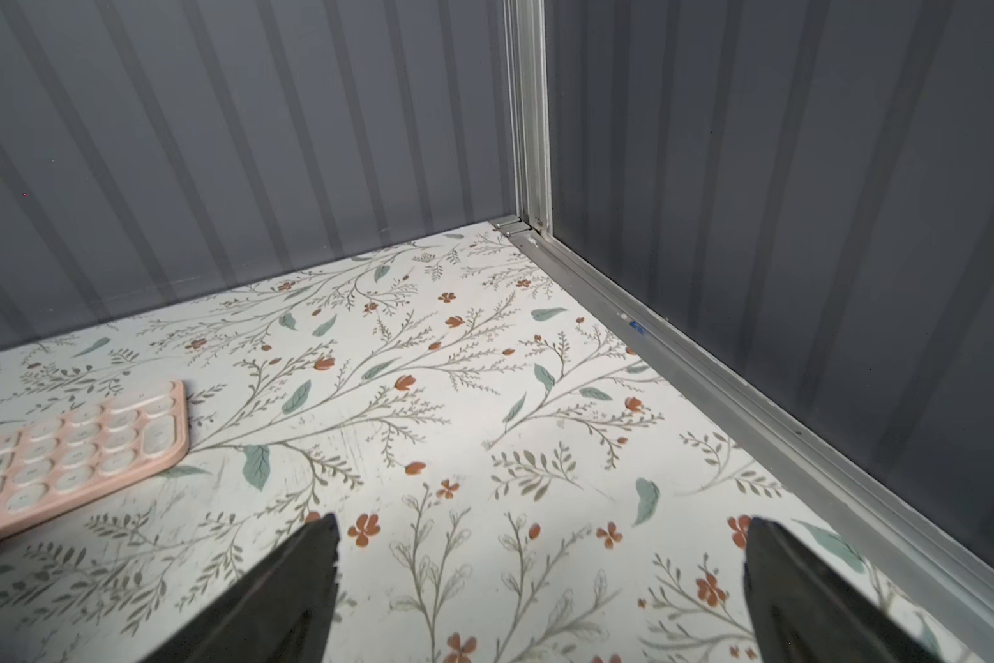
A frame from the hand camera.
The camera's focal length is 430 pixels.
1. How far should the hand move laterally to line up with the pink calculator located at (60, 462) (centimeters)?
left: 29.1 centimeters
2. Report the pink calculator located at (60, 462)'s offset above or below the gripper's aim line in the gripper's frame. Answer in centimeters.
down: 10.7 centimeters
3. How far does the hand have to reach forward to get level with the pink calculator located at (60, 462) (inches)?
4.8 inches
